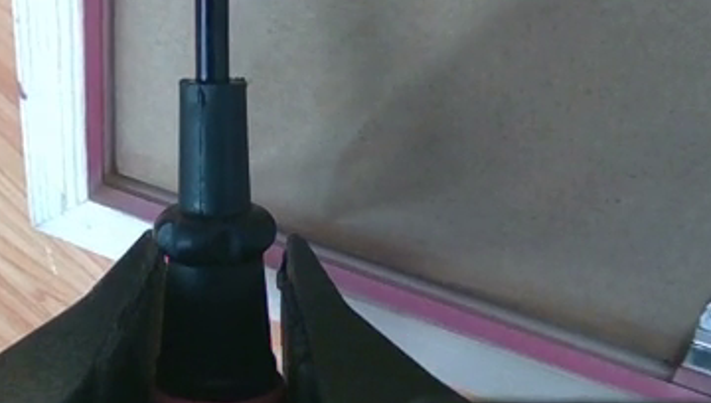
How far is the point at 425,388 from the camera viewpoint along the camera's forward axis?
81 mm

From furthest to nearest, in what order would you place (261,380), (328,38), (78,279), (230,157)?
(78,279), (328,38), (230,157), (261,380)

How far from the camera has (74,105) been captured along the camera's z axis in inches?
6.28

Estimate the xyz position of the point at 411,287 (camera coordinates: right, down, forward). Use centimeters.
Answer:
(1.0, 1.6, 16.7)

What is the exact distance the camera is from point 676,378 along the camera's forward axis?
16.0 centimetres

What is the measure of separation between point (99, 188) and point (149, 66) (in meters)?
0.031

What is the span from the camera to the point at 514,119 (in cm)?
14.1

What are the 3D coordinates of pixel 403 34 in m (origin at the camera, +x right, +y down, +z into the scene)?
(0.008, -0.027, 0.139)

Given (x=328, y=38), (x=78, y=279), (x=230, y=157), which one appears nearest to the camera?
(x=230, y=157)

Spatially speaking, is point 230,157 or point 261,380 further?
point 230,157

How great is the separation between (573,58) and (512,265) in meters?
0.043

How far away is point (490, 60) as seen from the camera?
0.137 m

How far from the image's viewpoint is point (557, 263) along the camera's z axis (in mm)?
155

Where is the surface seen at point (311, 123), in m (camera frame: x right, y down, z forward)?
(-0.008, -0.014, 0.155)

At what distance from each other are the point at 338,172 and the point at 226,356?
0.073 m

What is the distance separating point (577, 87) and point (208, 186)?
0.060 meters

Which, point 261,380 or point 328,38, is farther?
point 328,38

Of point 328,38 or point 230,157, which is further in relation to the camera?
point 328,38

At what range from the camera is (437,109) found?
0.145m

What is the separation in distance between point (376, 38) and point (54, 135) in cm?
7.0

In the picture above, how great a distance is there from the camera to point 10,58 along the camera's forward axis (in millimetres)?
171

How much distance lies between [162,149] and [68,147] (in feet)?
0.063

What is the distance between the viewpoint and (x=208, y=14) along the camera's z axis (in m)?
0.119
